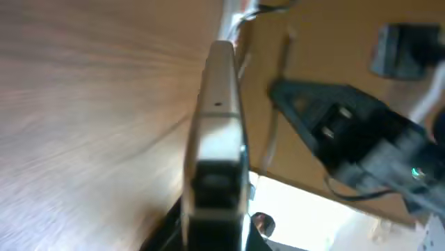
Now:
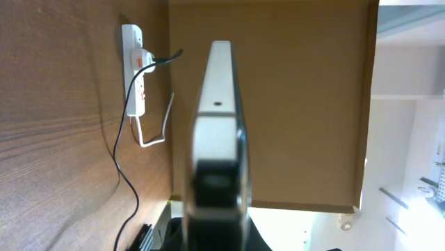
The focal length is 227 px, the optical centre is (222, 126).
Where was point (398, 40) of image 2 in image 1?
out of view
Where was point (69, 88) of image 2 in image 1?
[187, 11]
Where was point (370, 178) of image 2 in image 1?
hidden
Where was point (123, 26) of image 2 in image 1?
out of view
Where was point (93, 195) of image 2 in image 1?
[177, 130]
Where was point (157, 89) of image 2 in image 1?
[241, 43]
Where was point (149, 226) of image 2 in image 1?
hidden
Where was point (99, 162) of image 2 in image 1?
[188, 100]
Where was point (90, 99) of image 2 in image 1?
[197, 30]
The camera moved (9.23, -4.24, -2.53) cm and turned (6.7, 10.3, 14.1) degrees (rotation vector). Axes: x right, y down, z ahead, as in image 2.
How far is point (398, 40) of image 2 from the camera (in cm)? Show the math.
In image 1: out of view, so can't triangulate
Depth by eye ≈ 190.4 cm
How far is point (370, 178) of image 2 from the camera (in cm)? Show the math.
In image 1: hidden, so can't triangulate
Depth by eye ≈ 253.0 cm
